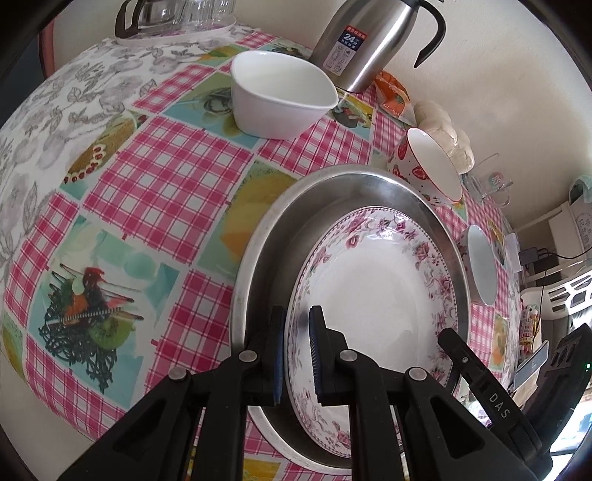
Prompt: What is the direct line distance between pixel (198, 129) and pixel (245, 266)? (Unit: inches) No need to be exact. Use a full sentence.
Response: From pixel (198, 129) to pixel (245, 266) it is 7 inches.

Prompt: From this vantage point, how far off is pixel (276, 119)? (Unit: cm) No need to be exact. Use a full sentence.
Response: The range from the camera to pixel (276, 119) is 18 centimetres.

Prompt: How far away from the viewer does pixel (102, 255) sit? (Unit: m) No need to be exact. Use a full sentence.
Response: The range from the camera to pixel (102, 255) is 0.13 metres.

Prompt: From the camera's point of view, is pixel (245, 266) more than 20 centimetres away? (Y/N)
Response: N

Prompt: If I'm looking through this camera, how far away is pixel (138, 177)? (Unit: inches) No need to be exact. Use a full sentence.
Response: In camera coordinates, pixel (138, 177) has a depth of 6 inches.

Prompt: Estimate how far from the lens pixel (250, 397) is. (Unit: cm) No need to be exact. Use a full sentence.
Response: The distance between the lens and pixel (250, 397) is 6 centimetres.

